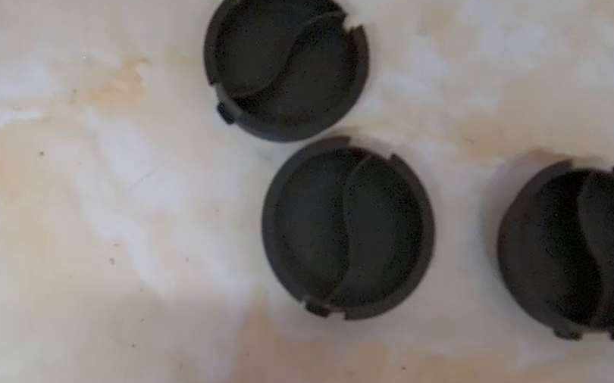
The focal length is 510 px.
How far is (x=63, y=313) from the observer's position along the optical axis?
3.99 inches

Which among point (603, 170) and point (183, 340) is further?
point (603, 170)

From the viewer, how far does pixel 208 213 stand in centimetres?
11.5

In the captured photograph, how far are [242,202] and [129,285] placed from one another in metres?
0.031

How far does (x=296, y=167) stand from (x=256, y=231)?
0.016 meters

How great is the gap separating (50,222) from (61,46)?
0.040m

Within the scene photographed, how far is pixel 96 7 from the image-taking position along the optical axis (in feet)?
0.406

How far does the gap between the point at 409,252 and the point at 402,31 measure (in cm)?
5.3

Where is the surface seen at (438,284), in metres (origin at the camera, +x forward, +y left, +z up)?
(0.120, -0.028, -0.020)

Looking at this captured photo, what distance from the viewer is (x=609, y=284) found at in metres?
0.120

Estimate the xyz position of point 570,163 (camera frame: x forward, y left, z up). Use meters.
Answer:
(0.125, -0.056, 0.004)

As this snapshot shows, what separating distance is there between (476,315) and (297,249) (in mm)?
43

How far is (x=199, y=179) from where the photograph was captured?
117 millimetres

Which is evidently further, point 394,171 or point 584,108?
point 584,108

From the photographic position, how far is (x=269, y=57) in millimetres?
123

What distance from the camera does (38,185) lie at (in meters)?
0.109

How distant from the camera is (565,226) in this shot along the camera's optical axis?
0.404 ft

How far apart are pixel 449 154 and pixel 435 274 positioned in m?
0.027

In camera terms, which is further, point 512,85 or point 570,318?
point 512,85

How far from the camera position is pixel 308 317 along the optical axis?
0.112m

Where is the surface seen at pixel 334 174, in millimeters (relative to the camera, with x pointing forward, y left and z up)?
(118, -5, 3)
